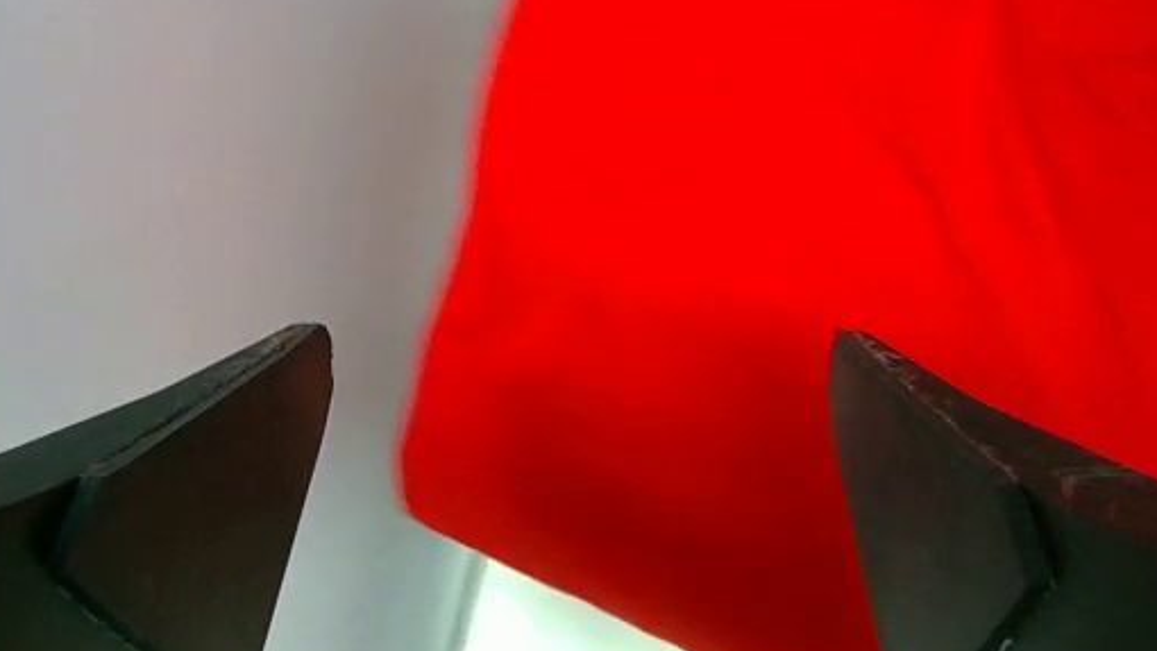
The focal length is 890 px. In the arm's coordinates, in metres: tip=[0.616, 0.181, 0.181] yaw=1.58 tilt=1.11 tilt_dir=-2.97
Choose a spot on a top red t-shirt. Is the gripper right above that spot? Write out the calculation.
Top red t-shirt: pixel (899, 193)
Where the gripper would land: (725, 385)
Gap right in the picture ≈ 0.053 m
Gap up in the picture ≈ 0.054 m
Picture right, in the arm's axes = (cos(yaw), sin(yaw)) = (cos(1.58), sin(1.58)) = (-0.009, 1.000)
Picture up, in the arm's axes = (-sin(yaw), cos(yaw)) = (-1.000, -0.009)
Move = gap right × picture right + gap up × picture up = 0.053 × (-0.009, 1.000) + 0.054 × (-1.000, -0.009) = (-0.054, 0.053) m
New position = tip + move = (0.616, 0.181) + (-0.054, 0.053) = (0.562, 0.234) m
Length of the move = √((-0.054)² + 0.053²) = 0.076 m
Lined up (within 0.02 m)? 0.076 ≥ 0.02, so no
